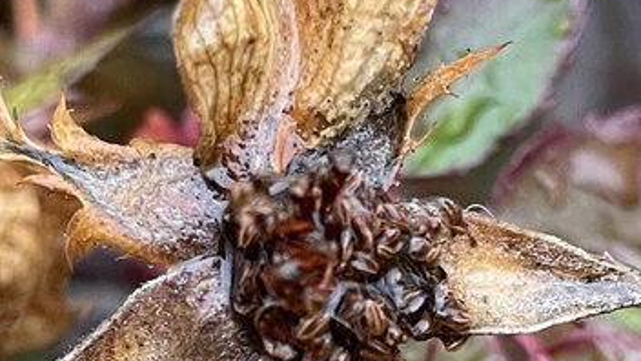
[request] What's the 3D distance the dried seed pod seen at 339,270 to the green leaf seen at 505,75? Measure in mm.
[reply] 34 mm
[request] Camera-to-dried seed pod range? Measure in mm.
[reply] 110 mm
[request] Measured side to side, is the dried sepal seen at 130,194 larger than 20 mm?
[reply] no
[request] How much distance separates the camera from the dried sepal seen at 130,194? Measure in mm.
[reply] 110 mm
